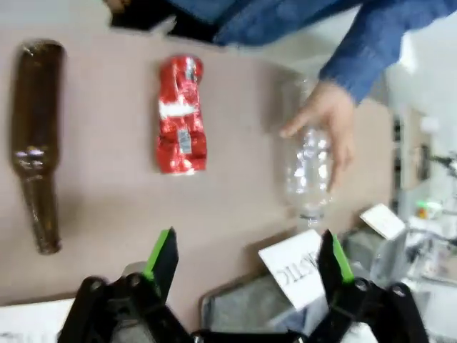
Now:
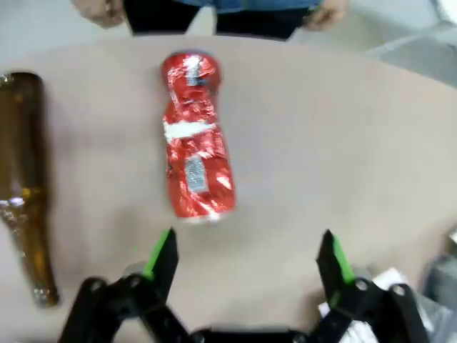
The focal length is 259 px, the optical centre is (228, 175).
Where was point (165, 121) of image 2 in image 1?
[161, 101]
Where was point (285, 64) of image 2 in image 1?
[241, 70]
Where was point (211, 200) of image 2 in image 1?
[192, 160]
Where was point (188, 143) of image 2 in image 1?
[181, 120]
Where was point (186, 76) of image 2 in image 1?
[185, 72]
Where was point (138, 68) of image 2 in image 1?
[137, 57]
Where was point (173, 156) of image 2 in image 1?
[167, 129]
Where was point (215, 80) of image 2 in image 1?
[200, 77]
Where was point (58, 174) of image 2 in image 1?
[63, 136]
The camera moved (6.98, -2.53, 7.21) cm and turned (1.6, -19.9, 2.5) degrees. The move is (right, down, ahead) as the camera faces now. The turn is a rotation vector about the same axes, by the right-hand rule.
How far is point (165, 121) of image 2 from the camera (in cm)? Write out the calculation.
Match in image 1: (161, 101)
Lens distortion: small
Without the rotation = (161, 101) rotated by (-1.6, 19.9, -2.5) degrees = (250, 112)
Disparity in x = 250 − 165 = 85 px
Pixels from centre = 250 − 228 = 22 px
Depth = (focal length × move right − pixels from centre × move ahead) ÷ disparity = (259 × 6.98 − 22 × 7.21) ÷ 85 = (1807.82 − 158.62) ÷ 85 = 1649.2 ÷ 85 = 19.4 cm
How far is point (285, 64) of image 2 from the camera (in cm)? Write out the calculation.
Match in image 1: (241, 70)
Lens distortion: too large to triangulate
Depth ≈ 26.1 cm
